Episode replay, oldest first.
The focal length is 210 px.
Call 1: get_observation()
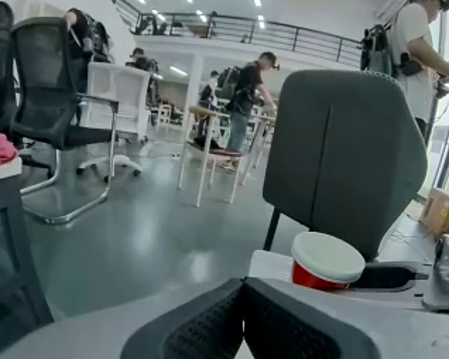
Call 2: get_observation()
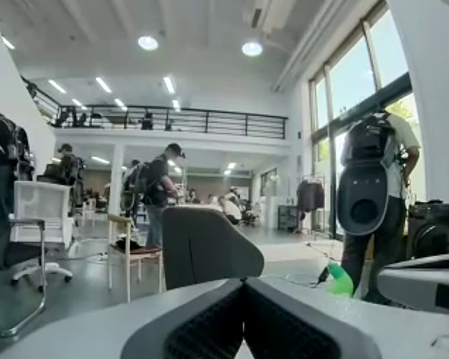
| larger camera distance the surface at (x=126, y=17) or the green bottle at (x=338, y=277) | the surface at (x=126, y=17) |
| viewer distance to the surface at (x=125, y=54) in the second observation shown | 5656 millimetres |
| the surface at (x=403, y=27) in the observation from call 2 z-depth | 1919 millimetres |
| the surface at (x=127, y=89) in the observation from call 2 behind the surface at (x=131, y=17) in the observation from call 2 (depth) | 1628 millimetres |
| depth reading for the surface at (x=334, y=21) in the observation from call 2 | 3337 millimetres |
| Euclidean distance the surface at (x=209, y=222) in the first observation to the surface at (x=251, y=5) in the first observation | 6439 millimetres |
